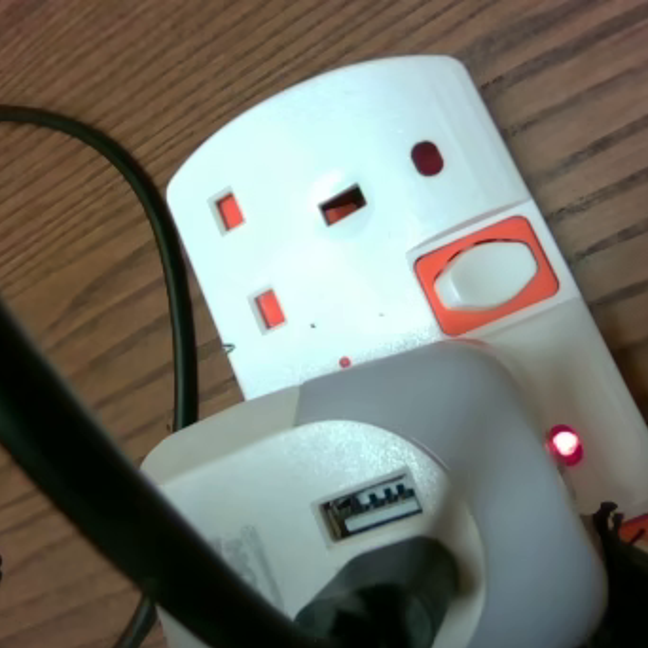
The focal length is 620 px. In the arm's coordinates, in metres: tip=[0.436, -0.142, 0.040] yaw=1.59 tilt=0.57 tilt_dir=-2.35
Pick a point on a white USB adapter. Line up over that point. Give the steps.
White USB adapter: pixel (379, 455)
Spot straight below the gripper: (277, 563)
Offset right in the picture ≈ 0.017 m
Offset up in the picture ≈ 0.020 m
Picture right, in the arm's axes = (cos(yaw), sin(yaw)) = (cos(1.59), sin(1.59)) = (-0.019, 1.000)
Picture up, in the arm's axes = (-sin(yaw), cos(yaw)) = (-1.000, -0.019)
Move = offset right * picture right + offset up * picture up = 0.017 * (-0.019, 1.000) + 0.020 * (-1.000, -0.019) = (-0.020, 0.017) m
Goal = tip + move = (0.436, -0.142) + (-0.020, 0.017) = (0.416, -0.125) m
Distance to move = sqrt((-0.020)^2 + 0.017^2) = 0.026 m
Lined up already (within 0.02 m)? 0.026 >= 0.02, so no
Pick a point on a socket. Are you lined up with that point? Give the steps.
Socket: pixel (340, 154)
Spot straight below the gripper: (277, 563)
Offset right in the picture ≈ 0.000 m
Offset up in the picture ≈ 0.069 m
Picture right, in the arm's axes = (cos(yaw), sin(yaw)) = (cos(1.59), sin(1.59)) = (-0.019, 1.000)
Picture up, in the arm's axes = (-sin(yaw), cos(yaw)) = (-1.000, -0.019)
Move = offset right * picture right + offset up * picture up = 0.000 * (-0.019, 1.000) + 0.069 * (-1.000, -0.019) = (-0.069, -0.001) m
Goal = tip + move = (0.436, -0.142) + (-0.069, -0.001) = (0.367, -0.143) m
Distance to move = sqrt((-0.069)^2 + (-0.001)^2) = 0.069 m
Lined up (within 0.02 m)? 0.069 >= 0.02, so no
